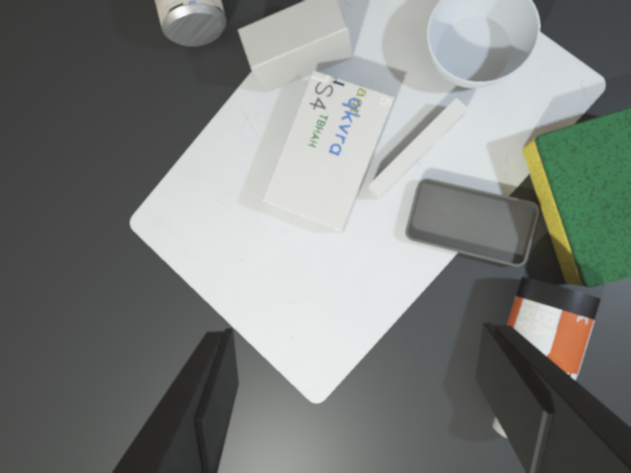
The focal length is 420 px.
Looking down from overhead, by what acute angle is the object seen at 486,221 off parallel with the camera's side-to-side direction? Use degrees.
15 degrees
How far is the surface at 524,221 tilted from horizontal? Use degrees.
0 degrees
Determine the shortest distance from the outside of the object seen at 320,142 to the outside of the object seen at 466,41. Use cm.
4 cm
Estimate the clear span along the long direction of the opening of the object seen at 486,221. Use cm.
9 cm
